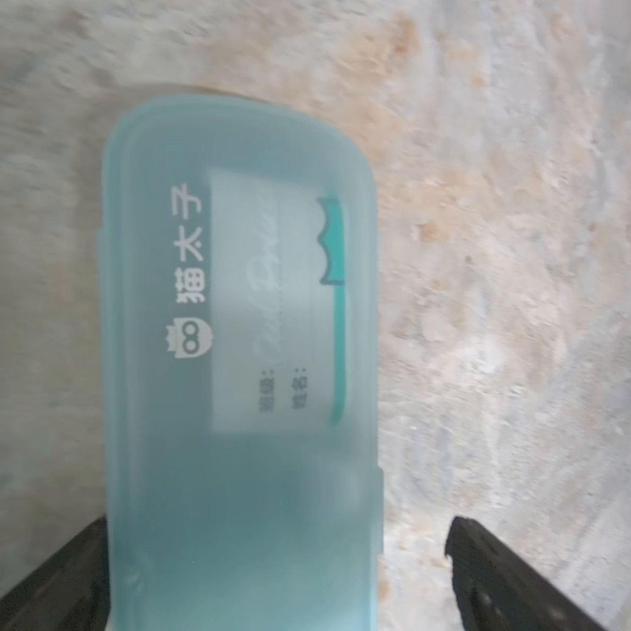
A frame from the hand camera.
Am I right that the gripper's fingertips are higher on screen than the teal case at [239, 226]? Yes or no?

No.

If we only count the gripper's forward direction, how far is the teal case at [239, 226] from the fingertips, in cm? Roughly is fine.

Estimated 3 centimeters.

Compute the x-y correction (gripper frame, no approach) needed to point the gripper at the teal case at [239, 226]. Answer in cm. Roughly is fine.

The gripper should go 1 centimeter to the left and 7 centimeters up.

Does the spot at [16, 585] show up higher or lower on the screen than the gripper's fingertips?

In the photo, the spot at [16, 585] appears lower than the gripper's fingertips.

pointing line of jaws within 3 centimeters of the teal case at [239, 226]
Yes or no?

no

